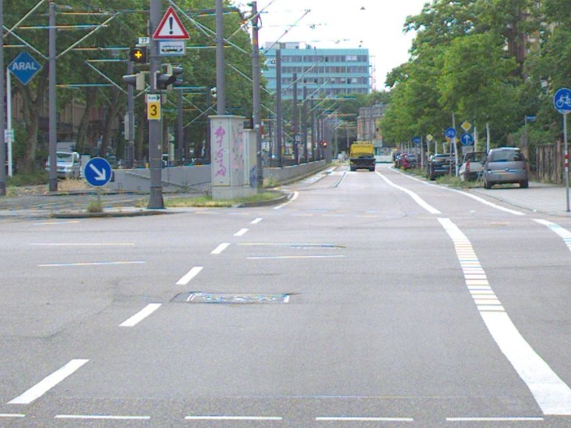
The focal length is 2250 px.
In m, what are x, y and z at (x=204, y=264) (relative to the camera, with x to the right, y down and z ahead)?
(-0.99, 0.62, 27.93)

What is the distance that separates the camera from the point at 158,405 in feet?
42.9

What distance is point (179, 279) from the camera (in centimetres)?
2548

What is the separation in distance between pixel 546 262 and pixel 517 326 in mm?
8899

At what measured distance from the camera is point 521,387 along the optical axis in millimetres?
14217

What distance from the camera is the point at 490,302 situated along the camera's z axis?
2251cm

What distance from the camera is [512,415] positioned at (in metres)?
12.6

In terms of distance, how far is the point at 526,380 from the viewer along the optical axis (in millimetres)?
14581

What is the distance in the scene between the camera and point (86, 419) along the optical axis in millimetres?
12233

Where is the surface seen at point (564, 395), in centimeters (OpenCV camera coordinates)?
(169, 109, 1363)

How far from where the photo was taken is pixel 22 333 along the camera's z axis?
705 inches

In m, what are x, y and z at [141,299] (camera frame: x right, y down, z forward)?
(-1.42, 0.84, 22.32)

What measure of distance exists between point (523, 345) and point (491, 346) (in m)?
0.34

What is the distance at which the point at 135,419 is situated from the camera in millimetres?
12356
